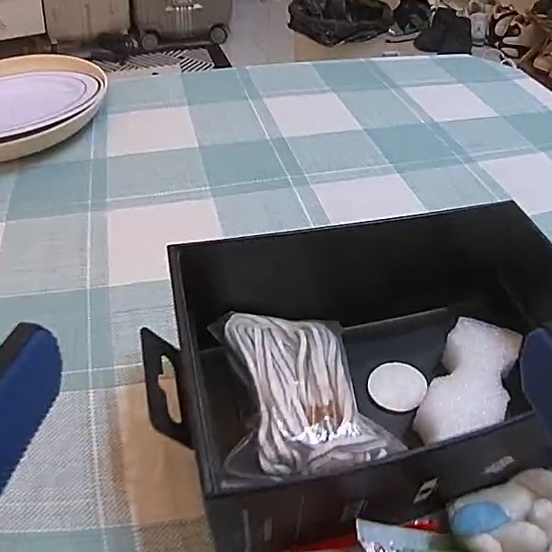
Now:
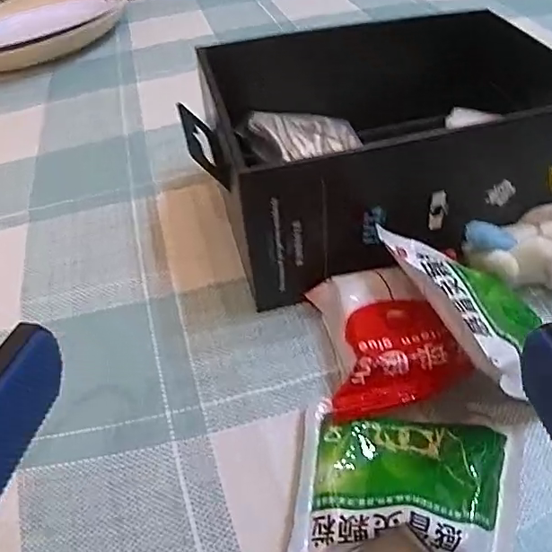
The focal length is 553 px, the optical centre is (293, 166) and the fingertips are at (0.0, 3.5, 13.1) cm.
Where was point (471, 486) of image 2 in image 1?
out of view
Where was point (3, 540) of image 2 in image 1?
out of view
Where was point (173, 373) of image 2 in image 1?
out of view
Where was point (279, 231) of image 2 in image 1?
[248, 526]
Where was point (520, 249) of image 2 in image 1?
[507, 535]
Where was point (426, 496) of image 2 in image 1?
out of view
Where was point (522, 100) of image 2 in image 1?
[534, 311]
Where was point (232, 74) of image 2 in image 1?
[208, 275]
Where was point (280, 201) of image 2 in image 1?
[251, 510]
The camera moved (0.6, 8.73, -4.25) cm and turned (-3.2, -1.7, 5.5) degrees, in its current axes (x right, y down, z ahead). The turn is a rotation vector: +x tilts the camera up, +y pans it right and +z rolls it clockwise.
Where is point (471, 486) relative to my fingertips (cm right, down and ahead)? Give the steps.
In image 1: out of view, so can't triangulate
Estimated depth: about 15.0 cm
Right of the camera: about 5.7 cm
Down from the camera: about 10.3 cm
Offset = (right, down, depth) - fingertips = (5.7, 10.3, 15.0) - (0.0, 3.5, 13.1) = (5.7, 6.8, 1.9) cm
Between the fingers? no
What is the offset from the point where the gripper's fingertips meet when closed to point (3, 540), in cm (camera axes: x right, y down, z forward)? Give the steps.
In image 1: out of view, so can't triangulate
Estimated depth: about 14.0 cm
Right of the camera: about -10.2 cm
Down from the camera: about 13.1 cm
Offset = (right, down, depth) - fingertips = (-10.2, 13.1, 14.0) - (0.0, 3.5, 13.1) = (-10.2, 9.6, 0.9) cm
Between the fingers? no
